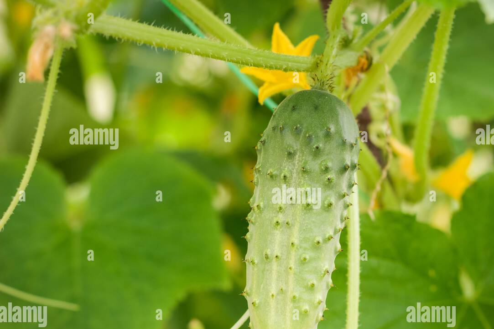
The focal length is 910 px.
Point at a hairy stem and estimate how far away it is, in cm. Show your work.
Pixel: (199, 45)
Opposite edges: (92, 25), (312, 68)
Span in the image = sqrt((312 - 92)^2 + (68 - 25)^2) = 224 px
True span: about 8.3 cm
Depth = focal length * true span / span in the image = 910 * 8.3 / 224 = 33.7 cm
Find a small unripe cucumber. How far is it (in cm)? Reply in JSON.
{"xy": [298, 227], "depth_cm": 32.6}
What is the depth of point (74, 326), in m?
0.492
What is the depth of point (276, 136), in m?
0.331
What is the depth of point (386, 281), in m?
0.448
